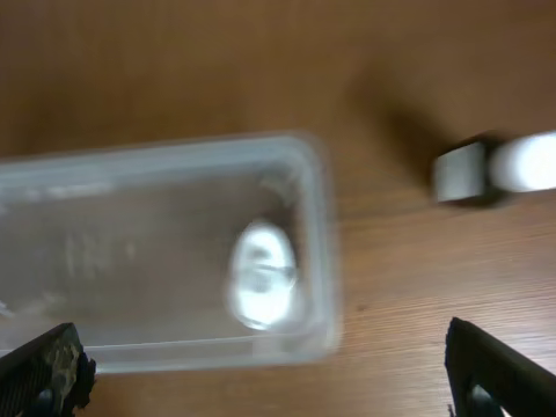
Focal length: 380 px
Query: how much to nudge the hand left or right for the container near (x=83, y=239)
Reply in plain English.
Result: I need to move sideways to line up with the container, and the move is 15.0 cm to the left.
Query: Please estimate the fingertips' distance from the white cap near (x=549, y=160). Reply in plain English.
Result: Measured from the fingertips, the white cap near (x=549, y=160) is 19.3 cm away.
